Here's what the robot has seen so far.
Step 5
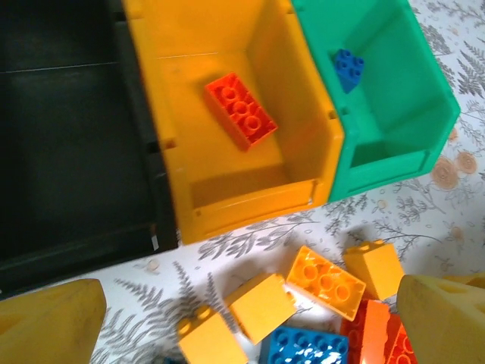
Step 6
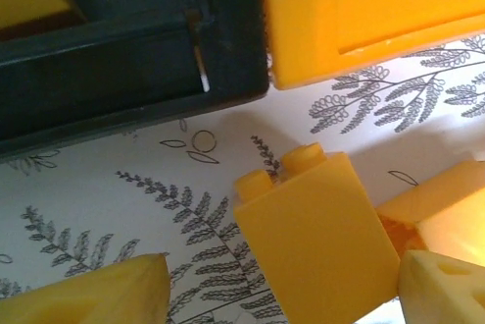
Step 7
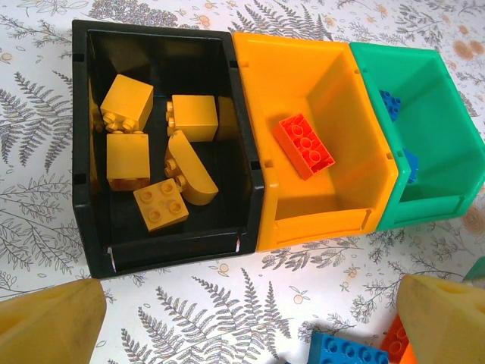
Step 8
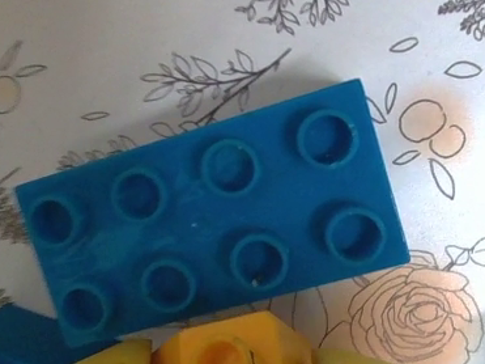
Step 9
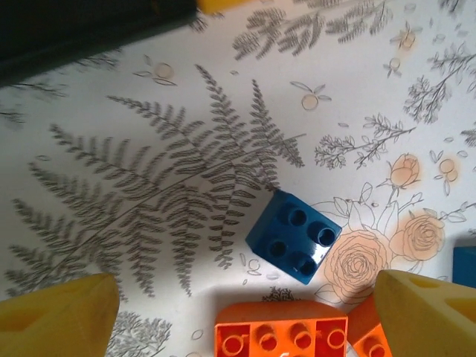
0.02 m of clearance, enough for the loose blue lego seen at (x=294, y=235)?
No
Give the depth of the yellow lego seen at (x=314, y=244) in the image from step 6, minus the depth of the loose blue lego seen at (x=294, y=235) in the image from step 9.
-0.036 m
